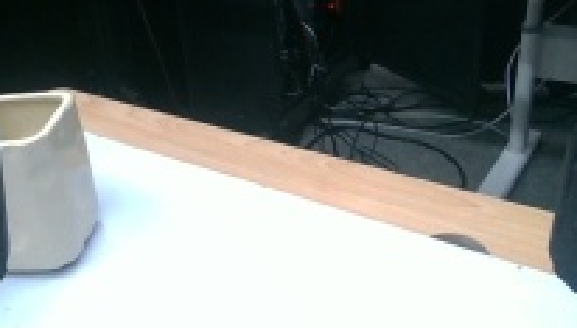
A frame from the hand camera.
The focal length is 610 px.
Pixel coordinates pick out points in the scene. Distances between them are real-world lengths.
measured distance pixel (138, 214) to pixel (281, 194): 0.12 meters
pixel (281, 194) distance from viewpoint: 0.50 meters
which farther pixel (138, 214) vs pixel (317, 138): pixel (317, 138)
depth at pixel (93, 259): 0.44 meters
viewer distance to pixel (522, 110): 1.72 meters
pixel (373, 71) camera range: 2.44 meters
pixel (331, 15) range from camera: 2.22 meters
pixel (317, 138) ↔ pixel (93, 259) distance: 1.57 meters
